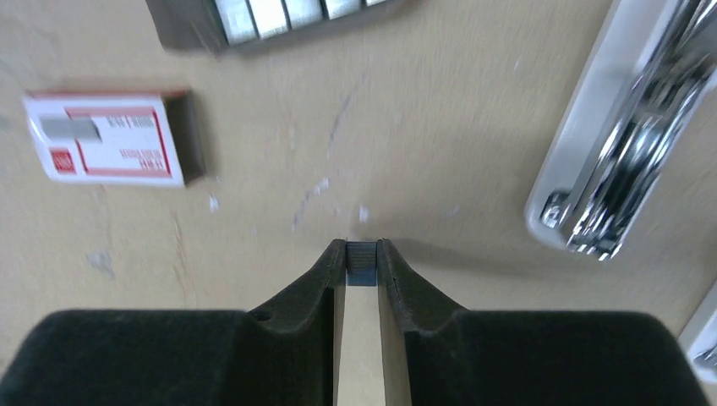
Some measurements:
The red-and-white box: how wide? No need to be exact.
4 cm
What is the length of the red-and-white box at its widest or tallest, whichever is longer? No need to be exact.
7 cm
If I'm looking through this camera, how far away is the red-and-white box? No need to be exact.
15 cm
